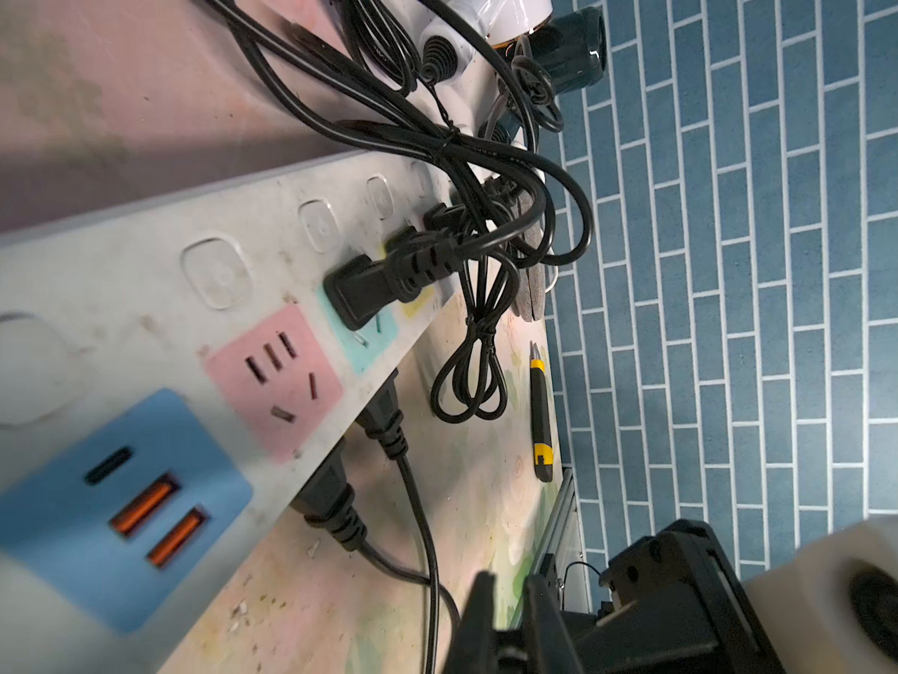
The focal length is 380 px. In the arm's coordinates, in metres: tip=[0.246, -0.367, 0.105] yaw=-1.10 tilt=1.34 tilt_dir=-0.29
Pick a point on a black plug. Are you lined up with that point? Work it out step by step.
Black plug: at (322, 501)
Where the gripper would land if it went straight down: (244, 557)
Gap right in the image ≈ 0.010 m
Gap up in the image ≈ 0.016 m
Image right, in the arm's axes = (cos(yaw), sin(yaw)) = (cos(-1.10), sin(-1.10)) = (0.454, -0.891)
Image up, in the arm's axes = (-sin(yaw), cos(yaw)) = (0.891, 0.454)
Move = gap right × image right + gap up × image up = 0.010 × (0.454, -0.891) + 0.016 × (0.891, 0.454) = (0.019, -0.002) m
Goal = tip + move = (0.246, -0.367) + (0.019, -0.002) = (0.265, -0.369) m
Distance to move = √(0.019² + (-0.002)²) = 0.019 m
Lined up (within 0.02 m)? 0.019 < 0.02, so yes
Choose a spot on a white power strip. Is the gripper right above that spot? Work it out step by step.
White power strip: at (176, 377)
Where the gripper would land if it went straight down: (244, 557)
Gap right in the image ≈ -0.048 m
Gap up in the image ≈ 0.042 m
Image right, in the arm's axes = (cos(yaw), sin(yaw)) = (cos(-1.10), sin(-1.10)) = (0.454, -0.891)
Image up, in the arm's axes = (-sin(yaw), cos(yaw)) = (0.891, 0.454)
Move = gap right × image right + gap up × image up = -0.048 × (0.454, -0.891) + 0.042 × (0.891, 0.454) = (0.016, 0.062) m
Goal = tip + move = (0.246, -0.367) + (0.016, 0.062) = (0.262, -0.305) m
Distance to move = √(0.016² + 0.062²) = 0.064 m
Lined up (within 0.02 m)? 0.064 ≥ 0.02, so no
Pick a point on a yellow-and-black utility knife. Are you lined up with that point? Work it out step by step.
Yellow-and-black utility knife: at (539, 387)
Where the gripper would land if it went straight down: (244, 557)
Gap right in the image ≈ 0.339 m
Gap up in the image ≈ 0.132 m
Image right, in the arm's axes = (cos(yaw), sin(yaw)) = (cos(-1.10), sin(-1.10)) = (0.454, -0.891)
Image up, in the arm's axes = (-sin(yaw), cos(yaw)) = (0.891, 0.454)
Move = gap right × image right + gap up × image up = 0.339 × (0.454, -0.891) + 0.132 × (0.891, 0.454) = (0.272, -0.242) m
Goal = tip + move = (0.246, -0.367) + (0.272, -0.242) = (0.518, -0.609) m
Distance to move = √(0.272² + (-0.242)²) = 0.364 m
Lined up (within 0.02 m)? 0.364 ≥ 0.02, so no
